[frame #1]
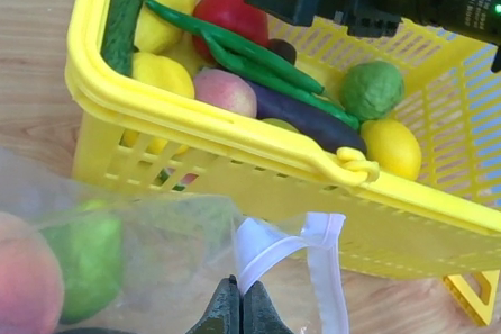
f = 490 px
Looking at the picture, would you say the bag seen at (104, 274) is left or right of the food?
left
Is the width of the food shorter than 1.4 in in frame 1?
nope
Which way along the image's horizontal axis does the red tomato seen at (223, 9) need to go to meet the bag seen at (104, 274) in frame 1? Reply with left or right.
left
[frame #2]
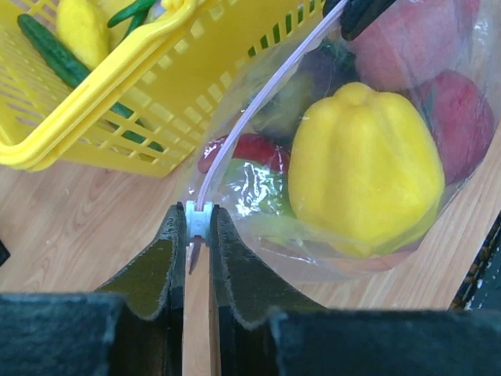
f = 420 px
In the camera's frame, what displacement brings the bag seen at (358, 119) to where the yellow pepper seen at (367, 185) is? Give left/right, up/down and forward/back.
0.2 in right / 1.2 in down / 0.0 in forward
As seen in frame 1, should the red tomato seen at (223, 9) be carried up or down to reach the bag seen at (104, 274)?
down
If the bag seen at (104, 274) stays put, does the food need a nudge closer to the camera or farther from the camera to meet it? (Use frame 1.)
closer
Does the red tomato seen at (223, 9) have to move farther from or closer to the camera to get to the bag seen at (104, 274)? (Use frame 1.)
closer
